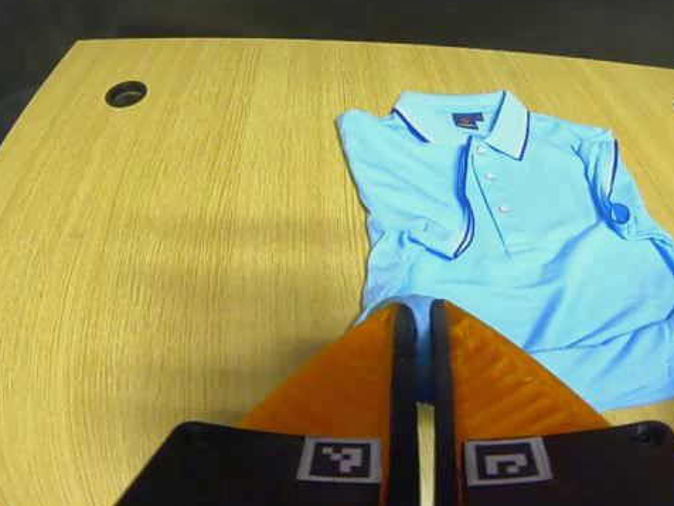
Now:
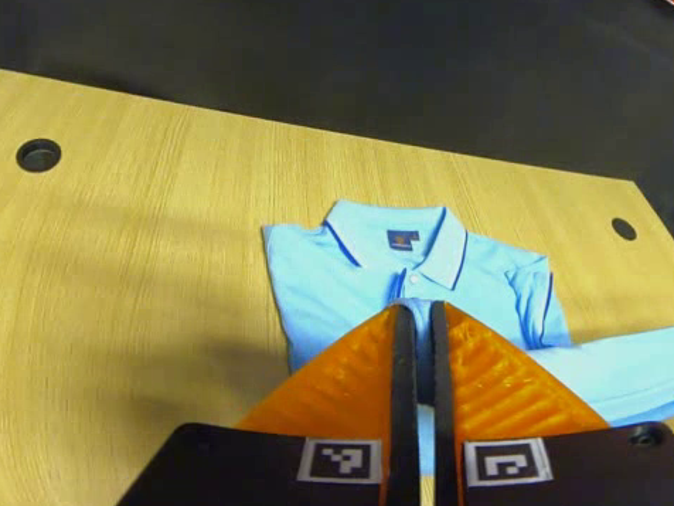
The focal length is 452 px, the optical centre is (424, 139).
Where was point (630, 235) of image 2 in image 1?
out of view
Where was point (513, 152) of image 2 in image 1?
[565, 47]
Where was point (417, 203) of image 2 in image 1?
[477, 90]
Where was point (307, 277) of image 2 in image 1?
[381, 153]
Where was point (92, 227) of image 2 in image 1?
[182, 139]
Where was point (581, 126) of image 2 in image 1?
[623, 15]
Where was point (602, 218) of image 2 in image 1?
[664, 102]
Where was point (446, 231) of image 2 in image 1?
[508, 110]
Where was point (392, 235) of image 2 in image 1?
[458, 117]
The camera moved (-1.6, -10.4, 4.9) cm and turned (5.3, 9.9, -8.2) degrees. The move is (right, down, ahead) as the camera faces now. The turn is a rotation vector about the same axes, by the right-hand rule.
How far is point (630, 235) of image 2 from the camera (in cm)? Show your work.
Same point in image 1: out of view, so can't triangulate
Depth ≈ 69.8 cm
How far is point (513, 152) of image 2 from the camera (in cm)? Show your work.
Same point in image 1: (565, 47)
Lens distortion: too large to triangulate
Depth ≈ 71.8 cm
